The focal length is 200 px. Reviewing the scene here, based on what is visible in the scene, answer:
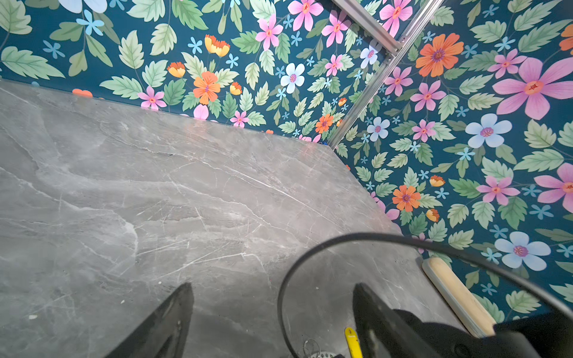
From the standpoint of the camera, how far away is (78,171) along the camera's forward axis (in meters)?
0.307

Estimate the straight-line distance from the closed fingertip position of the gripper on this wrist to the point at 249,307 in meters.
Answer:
0.230

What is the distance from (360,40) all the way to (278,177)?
505 millimetres

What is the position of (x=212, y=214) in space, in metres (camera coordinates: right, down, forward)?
(-0.114, 0.057, 0.366)

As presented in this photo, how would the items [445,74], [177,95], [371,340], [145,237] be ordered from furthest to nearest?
1. [445,74]
2. [177,95]
3. [145,237]
4. [371,340]

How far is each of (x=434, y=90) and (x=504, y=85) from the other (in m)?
0.152

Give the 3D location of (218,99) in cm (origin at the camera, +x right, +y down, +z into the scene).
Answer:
(-16.4, -22.3, 58.3)

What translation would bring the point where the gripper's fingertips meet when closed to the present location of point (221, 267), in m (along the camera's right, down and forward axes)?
(-0.082, 0.074, 0.215)

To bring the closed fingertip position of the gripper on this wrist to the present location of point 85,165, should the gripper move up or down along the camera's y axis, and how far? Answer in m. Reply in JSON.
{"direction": "up", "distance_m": 0.075}

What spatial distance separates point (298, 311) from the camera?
0.317 m

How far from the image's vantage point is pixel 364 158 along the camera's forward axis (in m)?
0.830

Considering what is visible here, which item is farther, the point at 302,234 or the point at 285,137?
the point at 285,137

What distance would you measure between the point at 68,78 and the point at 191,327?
52.3 cm

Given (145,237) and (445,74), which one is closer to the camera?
(145,237)

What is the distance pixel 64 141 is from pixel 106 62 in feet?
0.653

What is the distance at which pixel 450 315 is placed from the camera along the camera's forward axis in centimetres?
47.9

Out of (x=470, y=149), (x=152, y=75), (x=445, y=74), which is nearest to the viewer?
(x=152, y=75)

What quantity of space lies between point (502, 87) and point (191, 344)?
856 mm

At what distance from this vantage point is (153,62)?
1.510 feet

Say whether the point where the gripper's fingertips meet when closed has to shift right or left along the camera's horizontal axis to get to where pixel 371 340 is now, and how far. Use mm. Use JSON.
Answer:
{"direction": "right", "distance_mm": 42}

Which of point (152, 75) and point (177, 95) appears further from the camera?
point (177, 95)

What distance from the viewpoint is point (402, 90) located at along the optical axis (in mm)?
718

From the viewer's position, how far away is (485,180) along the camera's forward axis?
1.810 ft

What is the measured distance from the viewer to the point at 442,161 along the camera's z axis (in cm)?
62.6

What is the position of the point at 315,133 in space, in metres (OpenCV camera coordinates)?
(0.174, -0.190, 0.857)

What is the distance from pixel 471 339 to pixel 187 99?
625 millimetres

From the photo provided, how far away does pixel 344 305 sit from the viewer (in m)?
0.364
